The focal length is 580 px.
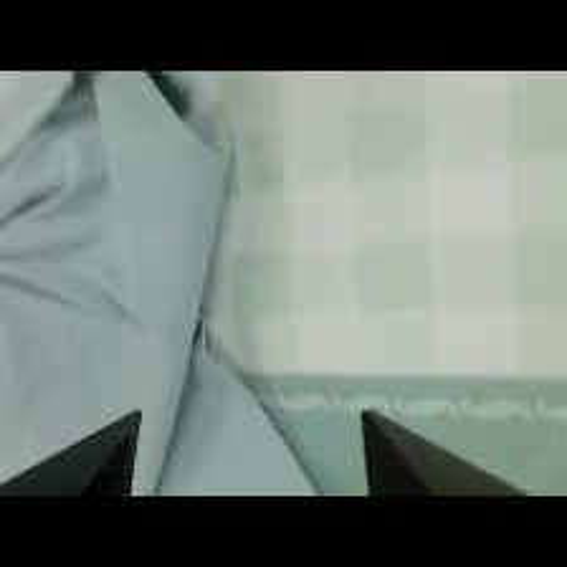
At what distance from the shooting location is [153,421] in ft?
1.312

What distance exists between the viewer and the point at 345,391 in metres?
0.338

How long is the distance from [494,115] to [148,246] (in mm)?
209

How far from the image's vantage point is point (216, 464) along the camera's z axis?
1.273 feet

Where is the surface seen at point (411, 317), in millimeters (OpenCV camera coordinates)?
(90, 1, 316)

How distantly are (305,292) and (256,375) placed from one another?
62 mm

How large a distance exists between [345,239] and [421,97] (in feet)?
0.266

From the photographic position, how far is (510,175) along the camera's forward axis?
28.3 cm

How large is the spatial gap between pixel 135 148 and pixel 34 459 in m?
0.247

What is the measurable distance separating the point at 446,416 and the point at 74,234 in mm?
259

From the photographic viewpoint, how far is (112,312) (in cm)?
39.6

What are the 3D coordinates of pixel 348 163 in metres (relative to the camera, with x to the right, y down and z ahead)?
(0.055, -0.082, 0.315)

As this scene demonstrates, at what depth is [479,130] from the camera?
0.934 ft

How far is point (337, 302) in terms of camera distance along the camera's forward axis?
1.088 feet

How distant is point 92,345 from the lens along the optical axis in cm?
40.9

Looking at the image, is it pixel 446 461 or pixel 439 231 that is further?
pixel 439 231

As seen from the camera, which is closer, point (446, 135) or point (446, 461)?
point (446, 461)

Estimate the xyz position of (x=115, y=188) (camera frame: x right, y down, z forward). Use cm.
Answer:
(-8.3, -8.0, 36.7)

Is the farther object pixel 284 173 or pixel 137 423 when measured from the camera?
pixel 284 173

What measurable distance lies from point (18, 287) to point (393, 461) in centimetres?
32.6

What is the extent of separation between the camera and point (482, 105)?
28.2 cm
